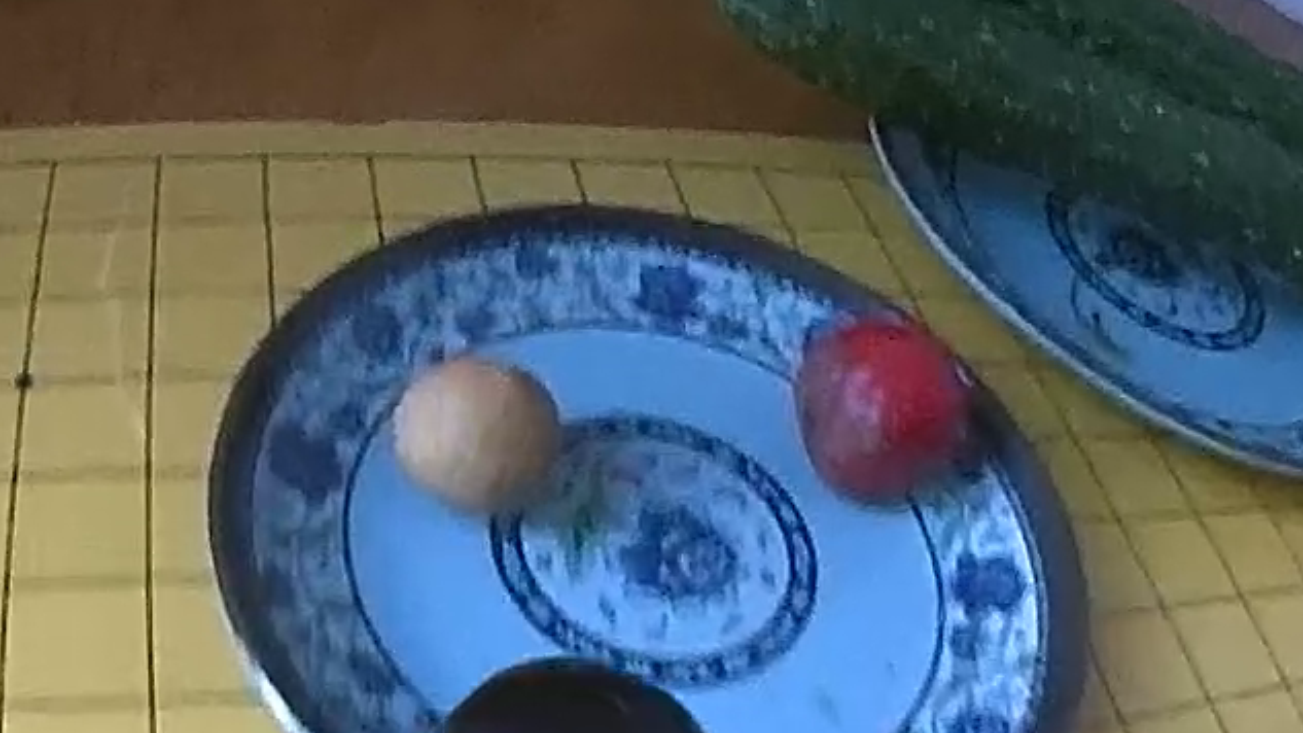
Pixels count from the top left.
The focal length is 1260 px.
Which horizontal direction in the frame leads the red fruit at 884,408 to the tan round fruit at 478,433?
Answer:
left
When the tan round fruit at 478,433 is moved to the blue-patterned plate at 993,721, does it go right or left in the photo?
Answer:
right
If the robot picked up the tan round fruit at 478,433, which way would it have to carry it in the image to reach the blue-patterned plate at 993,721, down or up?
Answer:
down
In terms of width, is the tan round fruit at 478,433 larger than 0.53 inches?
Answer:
yes
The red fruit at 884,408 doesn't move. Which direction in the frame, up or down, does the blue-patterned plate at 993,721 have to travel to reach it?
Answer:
up
